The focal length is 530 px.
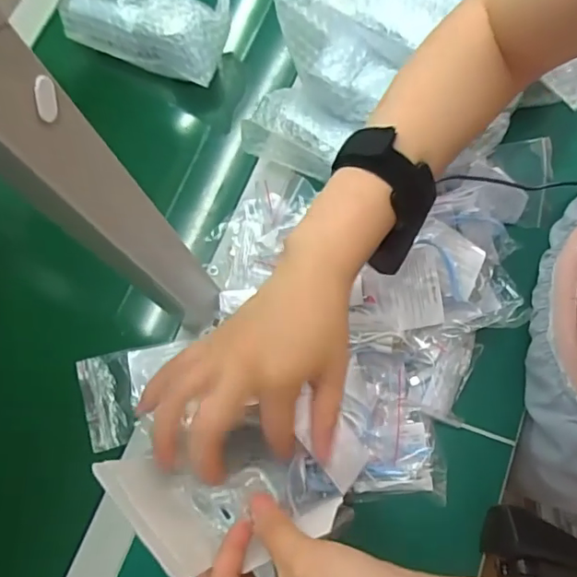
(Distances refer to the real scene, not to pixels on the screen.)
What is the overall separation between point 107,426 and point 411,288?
0.314 metres

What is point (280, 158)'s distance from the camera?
21.66 inches

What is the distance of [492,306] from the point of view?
1.620 ft

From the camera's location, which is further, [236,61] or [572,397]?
[236,61]

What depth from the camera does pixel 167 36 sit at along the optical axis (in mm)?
573

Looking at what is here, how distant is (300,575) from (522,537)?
133 millimetres

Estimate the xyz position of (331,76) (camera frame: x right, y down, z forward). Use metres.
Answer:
(0.042, -0.194, 0.500)

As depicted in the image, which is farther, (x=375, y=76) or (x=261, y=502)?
(x=375, y=76)

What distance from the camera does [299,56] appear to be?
519 millimetres

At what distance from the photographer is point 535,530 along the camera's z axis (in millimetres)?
285

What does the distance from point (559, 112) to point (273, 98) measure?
0.306 metres

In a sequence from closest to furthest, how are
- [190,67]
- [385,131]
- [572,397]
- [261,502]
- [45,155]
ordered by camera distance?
[45,155], [261,502], [385,131], [572,397], [190,67]

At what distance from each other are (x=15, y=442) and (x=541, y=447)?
0.625m

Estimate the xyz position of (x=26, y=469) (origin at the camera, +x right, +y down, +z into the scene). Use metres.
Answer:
(-0.325, 0.230, 0.694)

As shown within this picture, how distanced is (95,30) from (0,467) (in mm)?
523

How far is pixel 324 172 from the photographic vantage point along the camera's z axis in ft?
1.719

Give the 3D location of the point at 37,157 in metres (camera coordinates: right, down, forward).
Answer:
(-0.105, -0.055, 0.244)

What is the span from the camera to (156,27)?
0.576 meters

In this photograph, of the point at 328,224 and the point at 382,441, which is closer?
the point at 328,224

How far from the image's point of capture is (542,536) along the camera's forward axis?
283 mm

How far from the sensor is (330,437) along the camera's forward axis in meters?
0.296

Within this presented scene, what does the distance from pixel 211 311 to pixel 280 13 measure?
0.278m

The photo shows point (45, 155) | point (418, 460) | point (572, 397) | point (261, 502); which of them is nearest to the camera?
point (45, 155)
